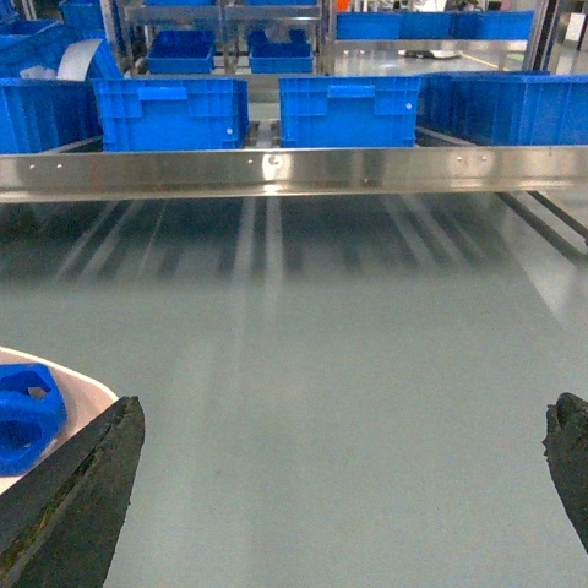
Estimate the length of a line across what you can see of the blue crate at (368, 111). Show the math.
True size ≈ 30.3 cm
Edge pixels: (281, 111), (417, 111)
Apparent size = 417 - 281 = 136 px
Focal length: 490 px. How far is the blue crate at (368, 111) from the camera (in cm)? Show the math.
Distance = focal length · true size / apparent size = 490 · 30.3 / 136 = 109.2 cm
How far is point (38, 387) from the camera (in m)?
0.256
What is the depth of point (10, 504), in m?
0.071
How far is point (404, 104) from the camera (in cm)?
109.6
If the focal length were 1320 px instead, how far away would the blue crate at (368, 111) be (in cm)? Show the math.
Distance = focal length · true size / apparent size = 1320 · 30.3 / 136 = 294.1 cm
